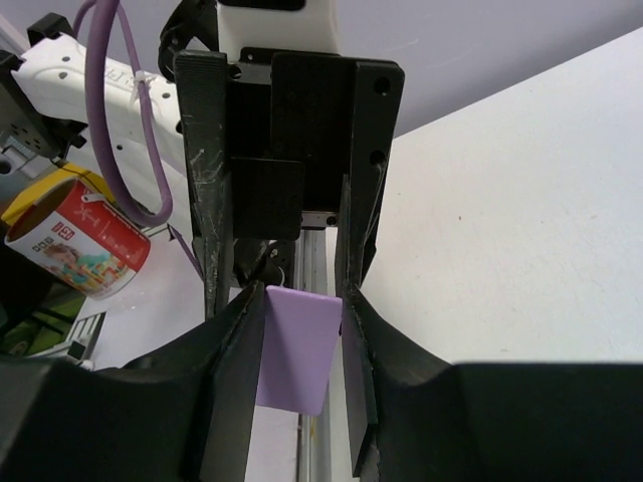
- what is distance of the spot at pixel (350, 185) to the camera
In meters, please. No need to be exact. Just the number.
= 0.18
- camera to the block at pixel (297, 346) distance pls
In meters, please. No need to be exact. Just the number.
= 0.15
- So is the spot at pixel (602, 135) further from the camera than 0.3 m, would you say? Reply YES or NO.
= YES.
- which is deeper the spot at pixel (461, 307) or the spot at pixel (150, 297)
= spot at pixel (150, 297)
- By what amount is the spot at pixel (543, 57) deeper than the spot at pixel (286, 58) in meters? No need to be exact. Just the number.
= 0.49
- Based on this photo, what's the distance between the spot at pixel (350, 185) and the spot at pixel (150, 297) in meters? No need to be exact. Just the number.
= 0.74
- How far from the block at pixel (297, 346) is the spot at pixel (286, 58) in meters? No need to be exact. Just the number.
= 0.12
